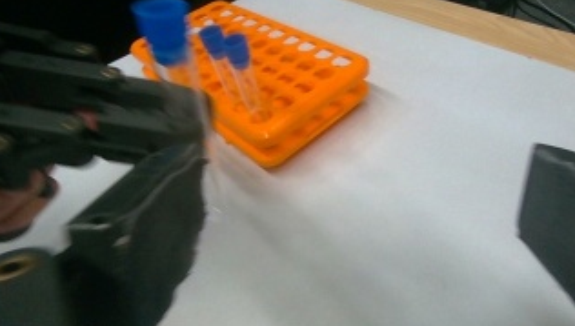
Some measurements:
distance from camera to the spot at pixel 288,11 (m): 0.521
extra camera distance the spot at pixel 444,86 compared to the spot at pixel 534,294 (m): 0.137
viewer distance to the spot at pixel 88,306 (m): 0.064
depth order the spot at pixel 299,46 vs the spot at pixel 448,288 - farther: spot at pixel 299,46
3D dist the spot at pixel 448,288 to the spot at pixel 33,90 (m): 0.236
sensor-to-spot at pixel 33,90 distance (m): 0.176
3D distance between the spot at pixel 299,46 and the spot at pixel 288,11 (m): 0.183
